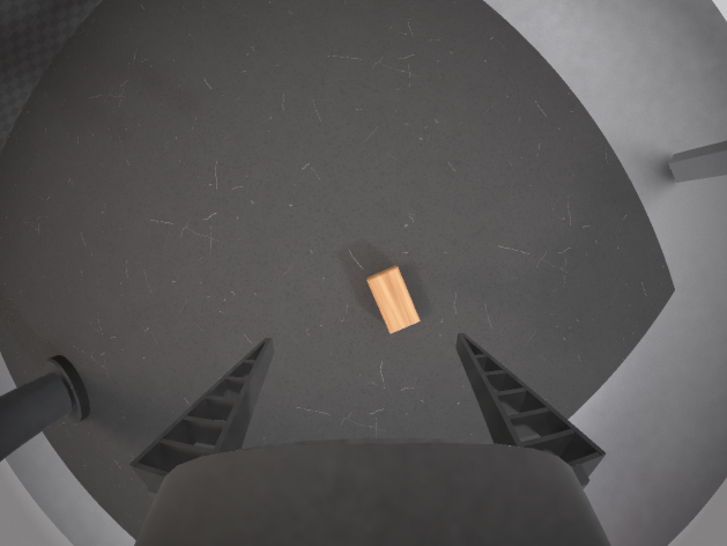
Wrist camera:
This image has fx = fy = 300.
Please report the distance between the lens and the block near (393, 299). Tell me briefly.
Close to 8.0 inches.
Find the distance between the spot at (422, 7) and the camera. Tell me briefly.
Depth: 7.8 inches.
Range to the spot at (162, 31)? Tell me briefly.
Approximately 7.9 inches.
